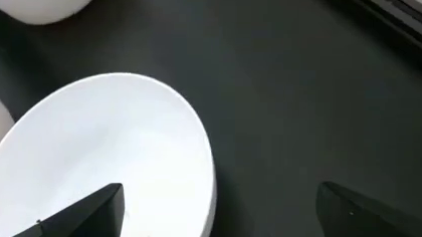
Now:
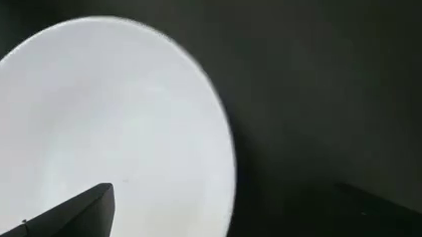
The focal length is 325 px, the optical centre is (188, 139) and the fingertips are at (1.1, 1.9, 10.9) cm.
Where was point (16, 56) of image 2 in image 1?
[46, 104]
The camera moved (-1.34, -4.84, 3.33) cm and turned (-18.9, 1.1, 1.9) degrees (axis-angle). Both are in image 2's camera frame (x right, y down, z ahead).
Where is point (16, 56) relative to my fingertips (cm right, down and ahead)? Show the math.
Same point in image 1: (46, 104)
Lens distortion: small
Without the rotation = (46, 104) rotated by (18.9, -1.1, -1.9) degrees = (21, -8)
Shift in y = -8 − 56 = -64 px
Pixels from centre = -8 − 139 = -147 px
Depth = (focal length × move down − pixels from centre × move ahead) ÷ shift = (325 × (-4.84) − (-147) × 3.33) ÷ (-64) = (-1573 − (-489.51)) ÷ (-64) = -1083.49 ÷ (-64) = 16.9 cm
Right of the camera = (x − centre x) × depth ÷ focal length = (16 − 188) × 16.9 ÷ 325 = -8.9 cm
Down from the camera = (y − centre y) × depth ÷ focal length = (56 − 139) × 16.9 ÷ 325 = -4.3 cm
From the fingertips = (right, down, depth) − fingertips = (-8.9, -4.3, 16.9) − (1.1, 1.9, 10.9) = (-10.0, -6.2, 6.0) cm
Would the fingertips close on that exact spot? no
